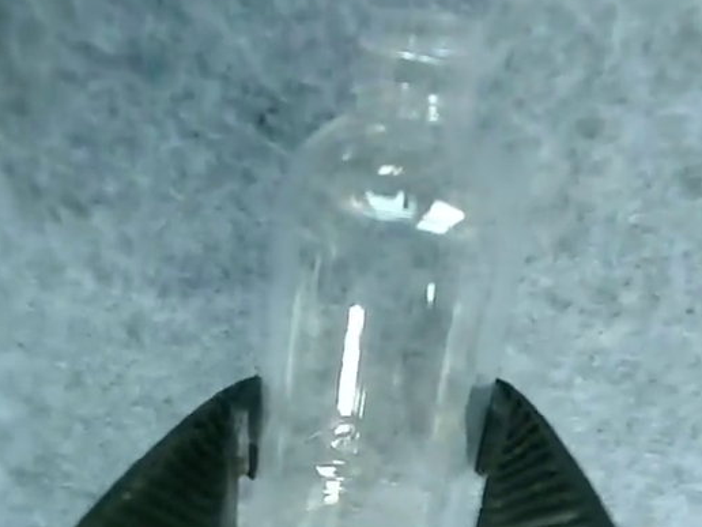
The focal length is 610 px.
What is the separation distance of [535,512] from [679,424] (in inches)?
2.66

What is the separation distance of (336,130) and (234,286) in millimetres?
39

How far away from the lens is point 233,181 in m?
0.12

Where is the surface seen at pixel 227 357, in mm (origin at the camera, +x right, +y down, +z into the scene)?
(-27, 21, 136)

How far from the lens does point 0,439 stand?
0.487 ft

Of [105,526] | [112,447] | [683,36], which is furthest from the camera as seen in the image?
[112,447]

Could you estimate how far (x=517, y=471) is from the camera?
96 mm

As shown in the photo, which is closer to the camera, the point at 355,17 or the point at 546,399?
the point at 355,17

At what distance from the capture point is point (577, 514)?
8.5 centimetres

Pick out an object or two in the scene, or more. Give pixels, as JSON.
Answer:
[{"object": "clear bottle", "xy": [376, 300]}]

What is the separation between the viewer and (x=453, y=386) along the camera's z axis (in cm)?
12.9

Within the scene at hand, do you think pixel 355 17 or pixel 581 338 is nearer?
pixel 355 17

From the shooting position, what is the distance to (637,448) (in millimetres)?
139

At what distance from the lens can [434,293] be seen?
121 mm

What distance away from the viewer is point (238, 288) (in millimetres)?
129

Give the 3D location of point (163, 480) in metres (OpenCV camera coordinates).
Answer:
(-0.028, 0.032, 0.091)

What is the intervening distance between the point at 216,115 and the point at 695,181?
0.294 feet

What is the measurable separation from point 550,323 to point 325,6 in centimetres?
7.6
